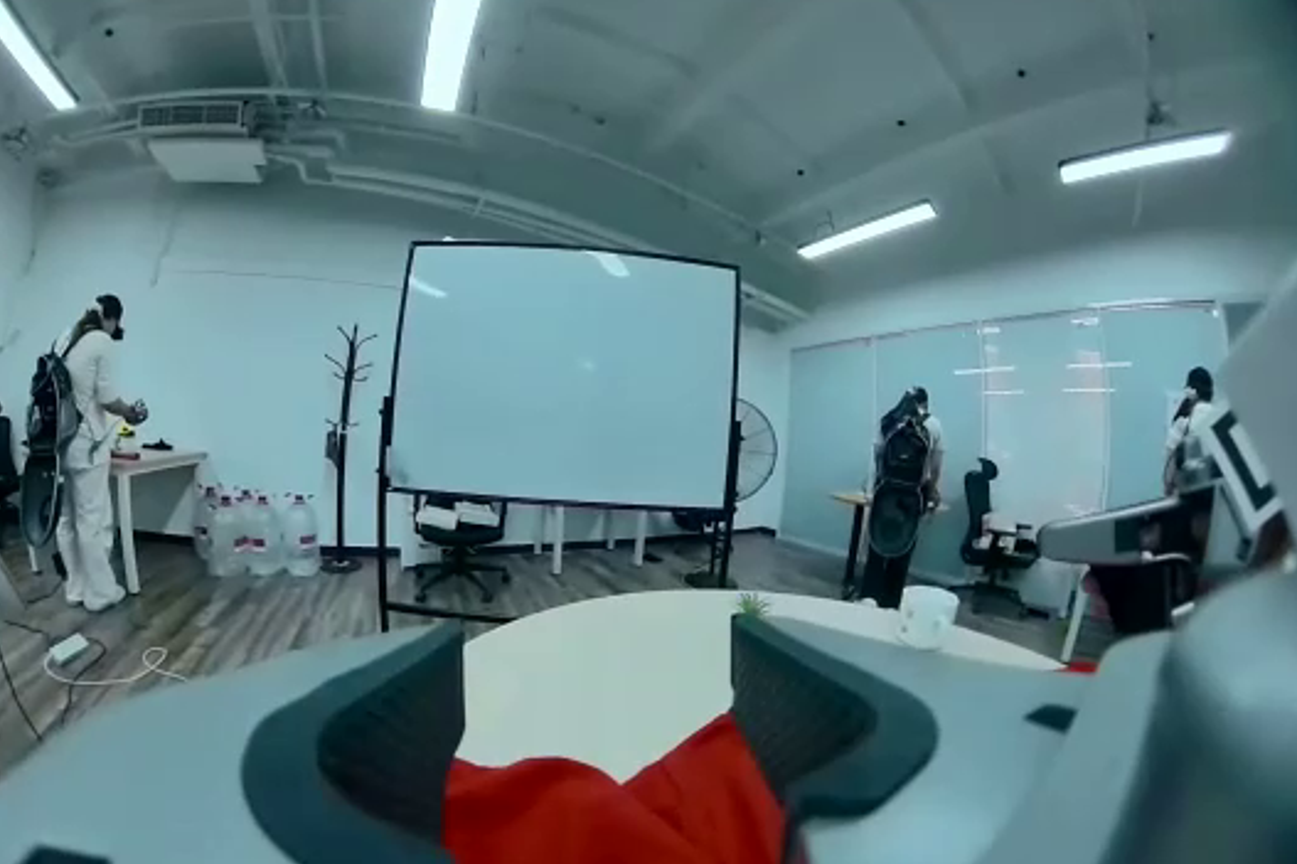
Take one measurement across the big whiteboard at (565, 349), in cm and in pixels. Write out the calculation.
Actual size: about 86.2 cm
Edges: (557, 500), (571, 249)
Size in the image = sqrt((571 - 557)^2 + (500 - 249)^2) = 251 px
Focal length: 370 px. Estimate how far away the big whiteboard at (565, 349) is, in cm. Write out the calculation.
Distance from the camera = focal length * actual size / size in the image = 370 * 86.2 / 251 = 127.1 cm
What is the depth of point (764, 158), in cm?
276.4
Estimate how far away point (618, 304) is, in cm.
121.0
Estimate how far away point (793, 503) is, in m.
4.118
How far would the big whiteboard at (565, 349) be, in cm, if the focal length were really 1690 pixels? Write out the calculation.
Distance from the camera = focal length * actual size / size in the image = 1690 * 86.2 / 251 = 580.4 cm
